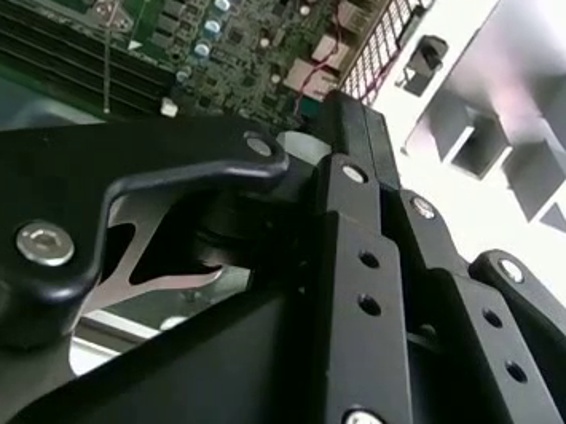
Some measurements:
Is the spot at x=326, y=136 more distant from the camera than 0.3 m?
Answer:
No.
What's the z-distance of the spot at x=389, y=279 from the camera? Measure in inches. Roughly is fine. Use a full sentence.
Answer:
Measured from the camera, the spot at x=389, y=279 is 4 in away.
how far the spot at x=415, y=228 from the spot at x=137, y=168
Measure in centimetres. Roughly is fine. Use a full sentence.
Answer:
The distance of the spot at x=415, y=228 from the spot at x=137, y=168 is about 5 cm.
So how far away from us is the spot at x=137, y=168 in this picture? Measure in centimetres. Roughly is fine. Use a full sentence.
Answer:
The estimated depth of the spot at x=137, y=168 from the camera is 9 cm.
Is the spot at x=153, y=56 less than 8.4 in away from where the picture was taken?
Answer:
No.
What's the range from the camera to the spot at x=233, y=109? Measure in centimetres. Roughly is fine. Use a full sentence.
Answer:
Relative to the camera, the spot at x=233, y=109 sits at a depth of 37 cm.
